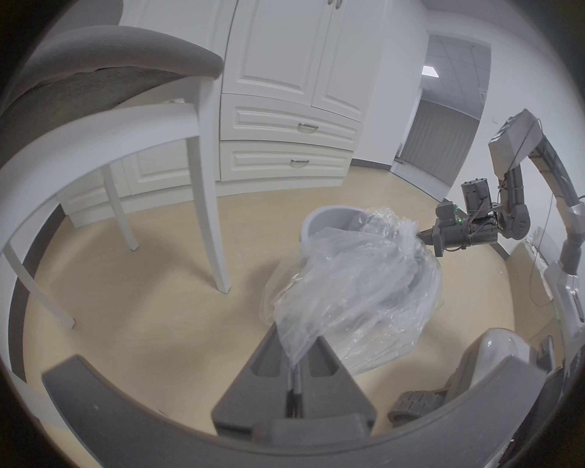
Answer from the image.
the spot at (161, 269) depth (from camera) - 0.366 m
the spot at (255, 98) depth estimate - 0.482 m
less depth (the spot at (256, 310) vs the spot at (317, 97)) - the spot at (256, 310)
the spot at (293, 118) depth from viewpoint - 0.601 m
